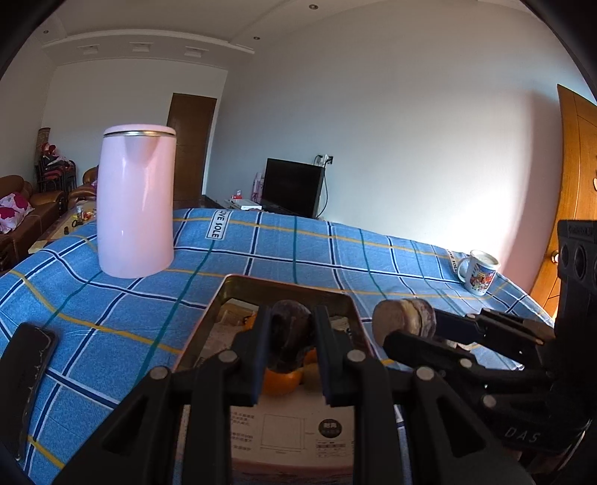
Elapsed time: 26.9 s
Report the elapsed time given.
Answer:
26.9 s
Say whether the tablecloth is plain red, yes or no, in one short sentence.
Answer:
No, the tablecloth is blue with a plaid pattern.
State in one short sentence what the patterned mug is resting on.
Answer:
The patterned mug is on the table covered with a blue plaid cloth.
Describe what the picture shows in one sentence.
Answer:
A black gripper reaches over a tray holding round items on a table with a blue plaid cloth, with a pink container, a mug and a phone-like dark object nearby and a living room with a TV behind.
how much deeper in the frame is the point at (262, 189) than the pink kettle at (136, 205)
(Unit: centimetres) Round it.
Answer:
198 centimeters
